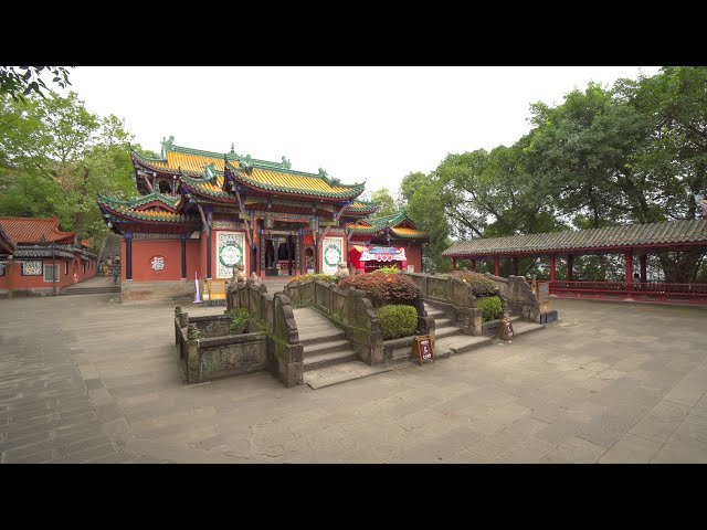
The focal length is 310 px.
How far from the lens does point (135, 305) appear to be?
14211mm

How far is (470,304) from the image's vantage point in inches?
313

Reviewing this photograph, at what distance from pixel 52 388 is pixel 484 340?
8021mm

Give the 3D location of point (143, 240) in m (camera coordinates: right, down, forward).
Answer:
(-10.54, -1.24, 15.56)

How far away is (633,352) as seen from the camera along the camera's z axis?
6.39 meters

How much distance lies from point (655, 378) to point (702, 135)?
14.1m

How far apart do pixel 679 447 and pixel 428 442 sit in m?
2.44

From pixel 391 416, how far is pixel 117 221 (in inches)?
645

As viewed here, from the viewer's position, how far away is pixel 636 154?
13.9 meters

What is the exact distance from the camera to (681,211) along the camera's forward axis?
14992 millimetres

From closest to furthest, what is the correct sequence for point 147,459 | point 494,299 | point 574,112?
1. point 147,459
2. point 494,299
3. point 574,112

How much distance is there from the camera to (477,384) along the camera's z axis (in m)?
4.81

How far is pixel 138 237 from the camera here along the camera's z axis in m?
15.5

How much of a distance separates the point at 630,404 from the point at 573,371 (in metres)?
1.35

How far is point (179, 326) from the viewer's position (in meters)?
6.39

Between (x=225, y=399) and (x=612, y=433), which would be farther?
(x=225, y=399)

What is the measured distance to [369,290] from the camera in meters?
6.61

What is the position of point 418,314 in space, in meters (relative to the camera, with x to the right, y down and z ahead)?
(1.37, 1.05, 6.61)

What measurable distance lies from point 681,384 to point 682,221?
1246cm

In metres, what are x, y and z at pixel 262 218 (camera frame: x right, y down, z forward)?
(-4.32, -2.23, 14.74)

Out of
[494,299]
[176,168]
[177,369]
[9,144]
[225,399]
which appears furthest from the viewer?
[9,144]

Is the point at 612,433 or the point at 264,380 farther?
the point at 264,380

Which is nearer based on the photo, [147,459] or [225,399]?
[147,459]
